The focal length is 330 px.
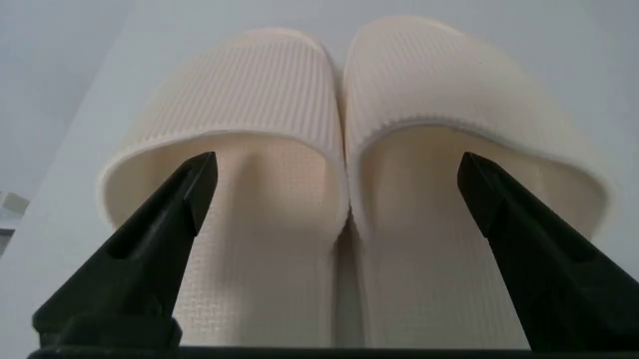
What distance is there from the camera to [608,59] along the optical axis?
209mm

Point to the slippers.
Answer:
(348, 150)

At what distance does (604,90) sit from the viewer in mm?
196

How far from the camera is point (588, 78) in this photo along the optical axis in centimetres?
20.2
